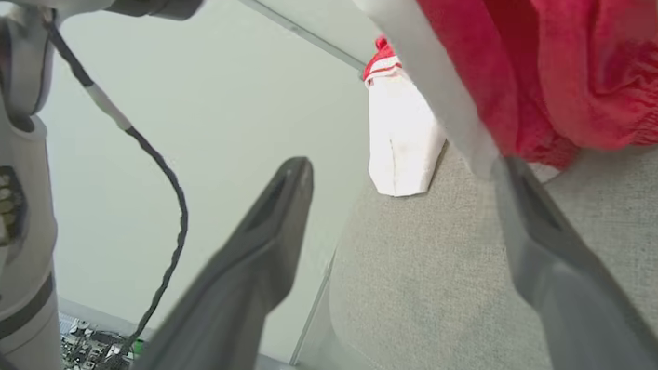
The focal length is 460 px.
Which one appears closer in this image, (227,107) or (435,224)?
(435,224)

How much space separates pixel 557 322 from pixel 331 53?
1.43 m

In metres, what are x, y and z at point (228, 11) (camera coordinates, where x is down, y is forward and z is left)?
(-0.520, 1.379, 0.299)

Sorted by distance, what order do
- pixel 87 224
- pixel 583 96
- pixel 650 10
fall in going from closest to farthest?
pixel 650 10 → pixel 583 96 → pixel 87 224

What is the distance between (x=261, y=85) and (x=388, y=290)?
3.638 feet

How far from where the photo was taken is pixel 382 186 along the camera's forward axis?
1.360 feet

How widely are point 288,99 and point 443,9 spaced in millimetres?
1314

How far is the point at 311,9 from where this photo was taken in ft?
4.20

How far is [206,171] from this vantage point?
138.8 cm

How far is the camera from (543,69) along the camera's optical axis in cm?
13.3

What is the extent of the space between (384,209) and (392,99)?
115mm

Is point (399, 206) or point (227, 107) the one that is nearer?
point (399, 206)

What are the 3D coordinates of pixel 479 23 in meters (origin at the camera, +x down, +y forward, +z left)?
(-0.047, 0.127, -0.044)

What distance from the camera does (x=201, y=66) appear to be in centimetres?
137.6

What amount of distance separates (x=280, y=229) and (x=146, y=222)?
1366 millimetres

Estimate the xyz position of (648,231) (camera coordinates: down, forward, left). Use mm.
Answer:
(18, 161, -119)

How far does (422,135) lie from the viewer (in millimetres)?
351

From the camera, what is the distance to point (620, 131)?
14.8 centimetres

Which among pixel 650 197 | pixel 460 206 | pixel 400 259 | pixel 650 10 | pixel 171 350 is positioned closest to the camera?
pixel 171 350

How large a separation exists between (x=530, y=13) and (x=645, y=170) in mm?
89

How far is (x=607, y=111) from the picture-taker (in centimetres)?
14.2

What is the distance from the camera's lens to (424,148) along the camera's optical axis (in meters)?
0.35

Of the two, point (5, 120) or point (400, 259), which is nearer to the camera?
point (5, 120)
